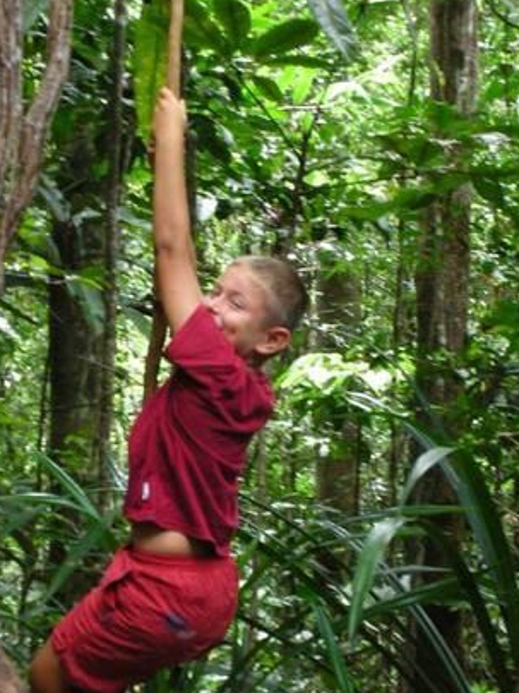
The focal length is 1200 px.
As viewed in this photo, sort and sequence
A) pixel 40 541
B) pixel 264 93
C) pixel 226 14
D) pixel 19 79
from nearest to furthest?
1. pixel 19 79
2. pixel 226 14
3. pixel 264 93
4. pixel 40 541

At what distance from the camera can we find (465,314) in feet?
13.8

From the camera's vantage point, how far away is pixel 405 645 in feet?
11.2

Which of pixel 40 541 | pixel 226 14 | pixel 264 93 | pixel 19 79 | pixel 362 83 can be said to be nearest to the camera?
pixel 19 79

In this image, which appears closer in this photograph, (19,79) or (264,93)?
(19,79)

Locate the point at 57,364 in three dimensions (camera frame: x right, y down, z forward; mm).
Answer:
(-815, 73, 4819)

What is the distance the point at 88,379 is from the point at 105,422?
1.31 m

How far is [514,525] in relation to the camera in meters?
4.90

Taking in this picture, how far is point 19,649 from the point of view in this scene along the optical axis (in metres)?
3.26

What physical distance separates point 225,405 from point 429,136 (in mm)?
1570

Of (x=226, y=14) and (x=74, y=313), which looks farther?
(x=74, y=313)

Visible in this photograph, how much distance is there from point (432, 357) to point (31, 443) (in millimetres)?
3077

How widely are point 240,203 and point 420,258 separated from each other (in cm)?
69

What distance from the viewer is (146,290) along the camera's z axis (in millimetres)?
6081

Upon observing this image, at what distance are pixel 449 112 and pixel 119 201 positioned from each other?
1.07 metres

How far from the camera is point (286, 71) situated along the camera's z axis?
13.3 ft

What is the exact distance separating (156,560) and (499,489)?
7.85 ft

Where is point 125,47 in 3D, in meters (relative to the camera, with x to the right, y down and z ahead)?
(-0.44, -0.98, 3.92)

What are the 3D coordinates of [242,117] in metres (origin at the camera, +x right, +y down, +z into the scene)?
(-0.06, -0.79, 4.14)

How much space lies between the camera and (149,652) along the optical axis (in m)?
2.31

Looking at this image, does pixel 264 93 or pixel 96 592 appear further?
pixel 264 93

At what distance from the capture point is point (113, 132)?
346 centimetres

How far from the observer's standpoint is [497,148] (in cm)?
424
